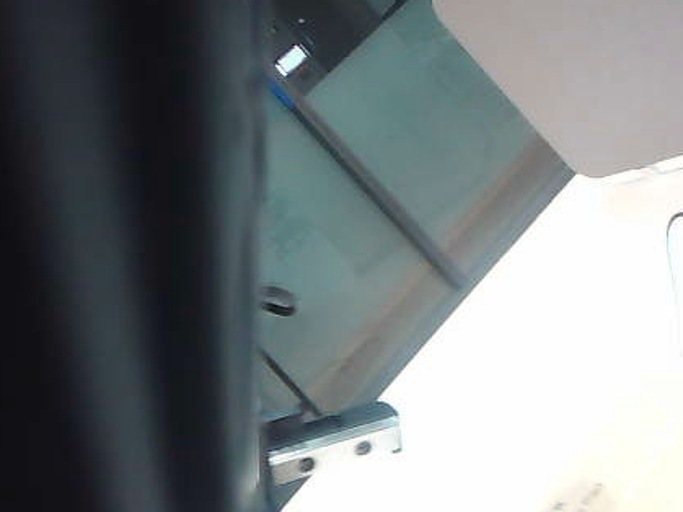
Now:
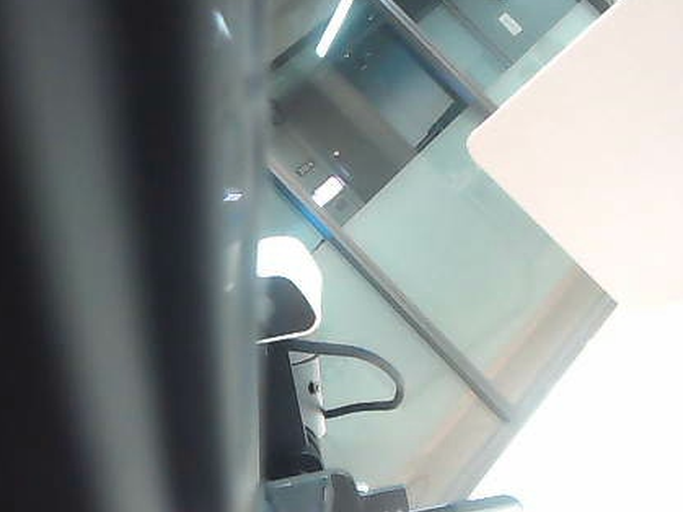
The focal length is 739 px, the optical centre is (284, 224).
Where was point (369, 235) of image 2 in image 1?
[331, 106]
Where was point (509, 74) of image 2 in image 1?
out of view
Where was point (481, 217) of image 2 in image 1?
[445, 90]
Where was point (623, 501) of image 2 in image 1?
[557, 356]
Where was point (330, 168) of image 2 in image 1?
[293, 37]
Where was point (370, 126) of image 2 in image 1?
out of view
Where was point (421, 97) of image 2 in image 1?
out of view
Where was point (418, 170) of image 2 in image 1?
[383, 39]
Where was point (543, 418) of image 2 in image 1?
[489, 281]
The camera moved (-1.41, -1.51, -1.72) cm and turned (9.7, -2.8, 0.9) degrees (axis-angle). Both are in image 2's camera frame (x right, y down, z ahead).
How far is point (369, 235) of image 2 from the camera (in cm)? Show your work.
In image 1: (331, 106)
Lens distortion: small
With the camera's turn undone = (331, 106) rotated by (-9.7, 2.8, -0.9) degrees = (366, 231)
Parallax in y = 231 - 235 = -4 px, too small to triangulate
Depth ≈ 318.1 cm
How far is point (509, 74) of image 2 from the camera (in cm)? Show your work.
In image 1: out of view, so can't triangulate
Depth ≈ 346.9 cm
